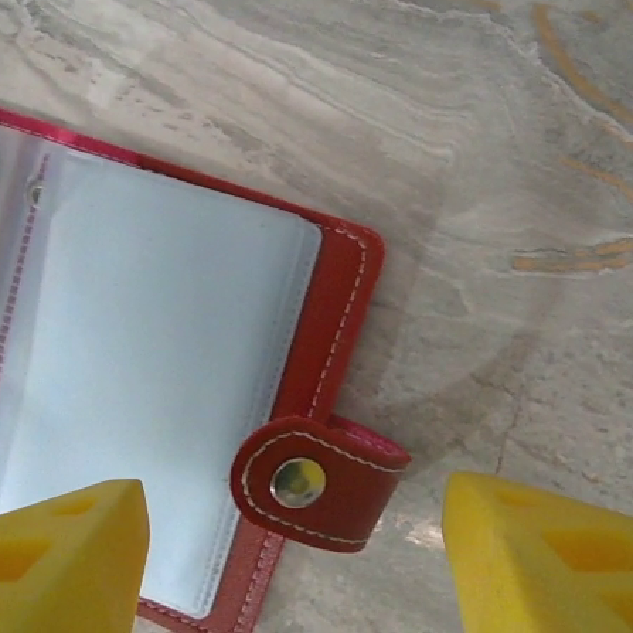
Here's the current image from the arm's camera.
How far is the marble near 487,108 displaced sideways from the gripper fingers?
A. 39 millimetres right
B. 39 millimetres left
=> A.
Measure how far the wallet near 75,310 sits above or below the gripper's centerline in the wrist view.
=> 12 millimetres up.
The marble near 487,108: does the gripper go up or down in its camera picture to point straight at it?
A. down
B. up
=> B.
How should I move — left/right, up/down — so the gripper aims at the red card holder near 313,476?
=> 3 millimetres right / 1 millimetre up.
The marble near 487,108 — how far ahead of the fingertips along the approach axis?
A. 83 millimetres
B. 47 millimetres
C. 15 millimetres
D. 26 millimetres
=> B.
Quick one: lateral offset from the jaws to the wallet near 75,310?
A. 52 millimetres left
B. 52 millimetres right
=> A.
